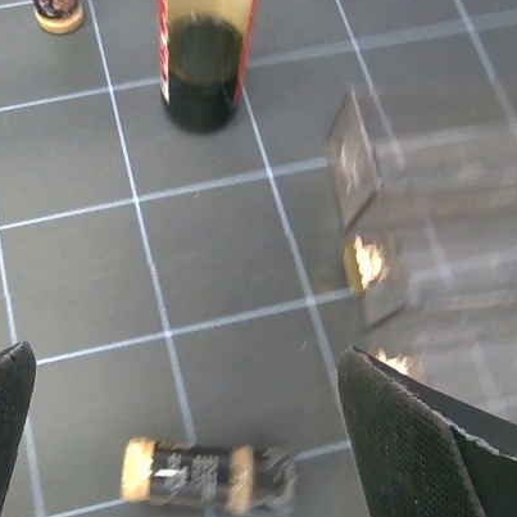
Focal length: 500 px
the black-capped bottle at <207, 30> L-R distance from jaws - Right: 1.0 centimeters
axial distance tip to the black-capped bottle at <207, 30> - 24.0 centimeters
